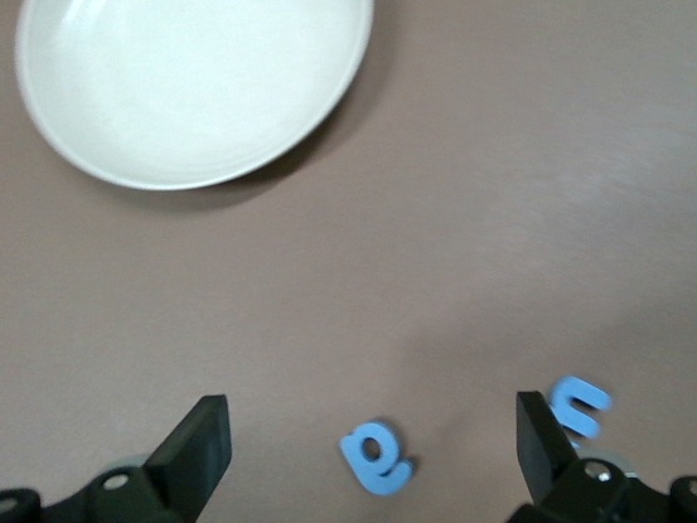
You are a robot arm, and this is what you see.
Report the distance the small blue letter near (385,473) lies ahead of the fingertips along the gripper's heading. Answer in millimetres. No need to be exact. Answer: 61 millimeters along the approach axis.
Check the wrist cam and decide if the hand goes up or down to aim at the small blue letter near (385,473). Answer: The answer is down.
